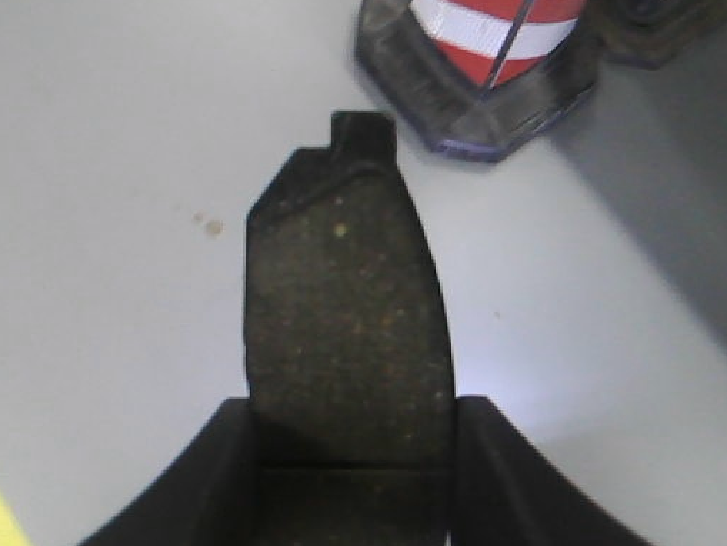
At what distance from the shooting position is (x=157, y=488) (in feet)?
0.306

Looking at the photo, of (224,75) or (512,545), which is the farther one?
(224,75)

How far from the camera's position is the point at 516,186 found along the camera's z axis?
119.1cm

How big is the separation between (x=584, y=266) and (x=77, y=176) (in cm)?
81.3

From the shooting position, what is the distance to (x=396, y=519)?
12.2 centimetres

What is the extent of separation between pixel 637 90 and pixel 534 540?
1342 millimetres

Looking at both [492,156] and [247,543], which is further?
[492,156]

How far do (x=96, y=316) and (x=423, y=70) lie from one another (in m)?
0.636

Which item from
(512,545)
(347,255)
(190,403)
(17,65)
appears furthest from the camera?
(17,65)

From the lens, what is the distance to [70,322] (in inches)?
40.07

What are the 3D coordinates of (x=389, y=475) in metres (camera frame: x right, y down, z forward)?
(0.004, 0.034, 0.120)

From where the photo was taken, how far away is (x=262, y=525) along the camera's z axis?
0.123 meters

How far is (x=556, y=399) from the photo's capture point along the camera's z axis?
1087 millimetres

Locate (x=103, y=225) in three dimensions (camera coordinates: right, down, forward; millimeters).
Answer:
(-391, -72, 1066)

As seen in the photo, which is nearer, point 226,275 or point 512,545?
point 512,545

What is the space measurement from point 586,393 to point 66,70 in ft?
3.160

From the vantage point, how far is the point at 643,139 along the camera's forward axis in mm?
1256

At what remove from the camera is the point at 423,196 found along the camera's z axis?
44.02 inches

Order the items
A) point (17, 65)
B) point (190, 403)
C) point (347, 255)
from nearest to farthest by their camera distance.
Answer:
point (347, 255) → point (190, 403) → point (17, 65)

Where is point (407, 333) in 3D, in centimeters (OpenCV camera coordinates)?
(0.7, 1.0, 11.5)

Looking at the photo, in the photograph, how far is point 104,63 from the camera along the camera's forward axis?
3.762 ft

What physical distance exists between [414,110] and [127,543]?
1110 mm

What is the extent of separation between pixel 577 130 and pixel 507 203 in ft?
0.651
